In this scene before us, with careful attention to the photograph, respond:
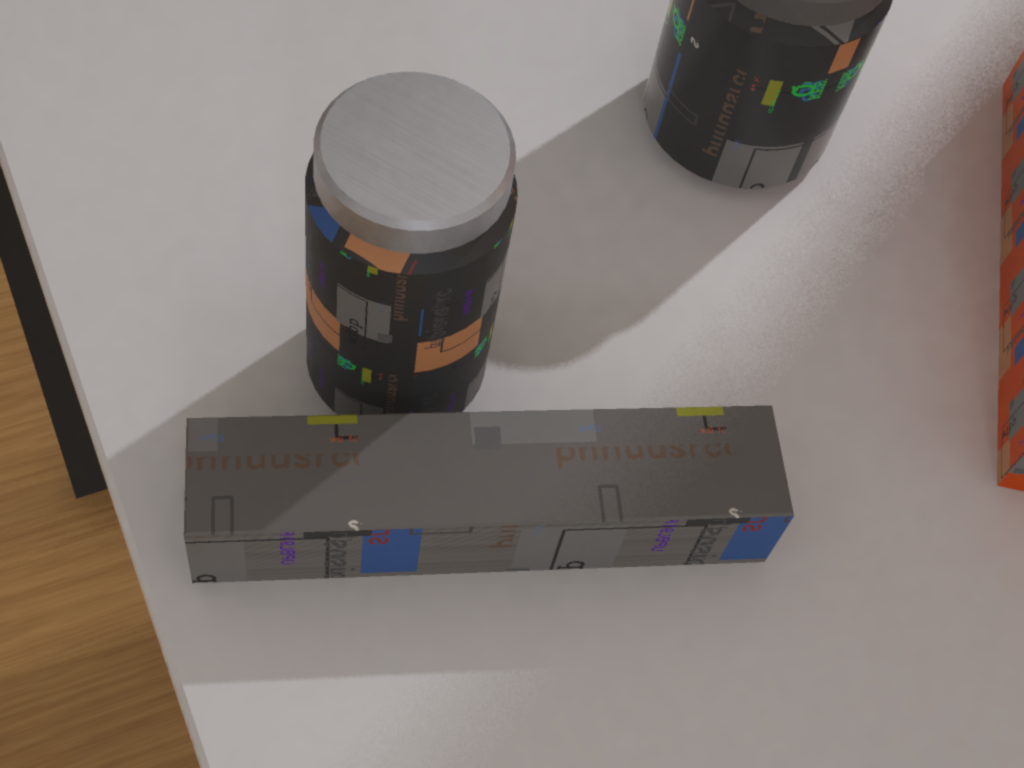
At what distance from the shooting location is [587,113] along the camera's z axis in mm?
607

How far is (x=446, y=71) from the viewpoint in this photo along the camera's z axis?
0.61 metres

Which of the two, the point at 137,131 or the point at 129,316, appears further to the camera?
the point at 137,131

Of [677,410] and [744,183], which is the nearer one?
[677,410]

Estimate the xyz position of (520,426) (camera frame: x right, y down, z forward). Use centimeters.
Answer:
(0.3, 1.4, 48.5)

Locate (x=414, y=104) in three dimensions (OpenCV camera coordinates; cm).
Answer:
(-2.9, -8.2, 43.8)

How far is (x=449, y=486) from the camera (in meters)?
0.47

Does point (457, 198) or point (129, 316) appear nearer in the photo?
point (457, 198)

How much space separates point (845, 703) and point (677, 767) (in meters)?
0.06

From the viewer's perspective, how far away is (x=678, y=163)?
1.939 ft

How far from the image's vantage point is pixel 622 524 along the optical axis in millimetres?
474

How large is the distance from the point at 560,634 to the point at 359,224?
0.516 feet

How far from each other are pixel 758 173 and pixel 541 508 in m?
0.18

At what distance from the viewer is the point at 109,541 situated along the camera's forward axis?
1329 millimetres

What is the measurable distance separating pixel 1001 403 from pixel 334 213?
0.27 m

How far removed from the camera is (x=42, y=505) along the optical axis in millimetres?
1339

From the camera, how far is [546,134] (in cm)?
59.9
